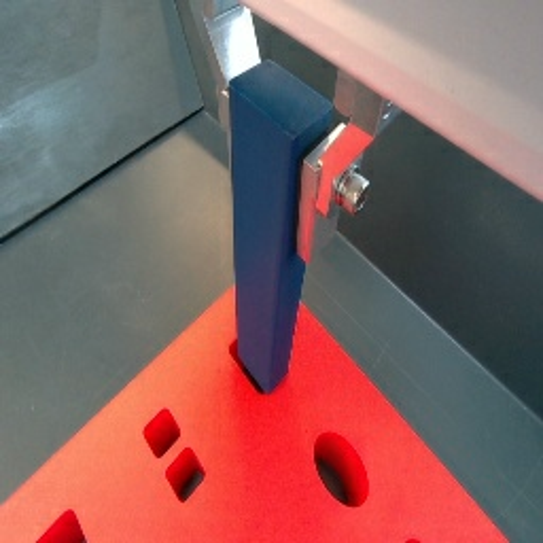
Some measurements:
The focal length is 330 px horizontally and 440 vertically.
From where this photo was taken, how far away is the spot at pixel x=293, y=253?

14 cm

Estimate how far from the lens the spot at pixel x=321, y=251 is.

34 cm

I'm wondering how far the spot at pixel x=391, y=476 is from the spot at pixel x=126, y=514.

16 cm

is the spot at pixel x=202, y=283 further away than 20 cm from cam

Yes

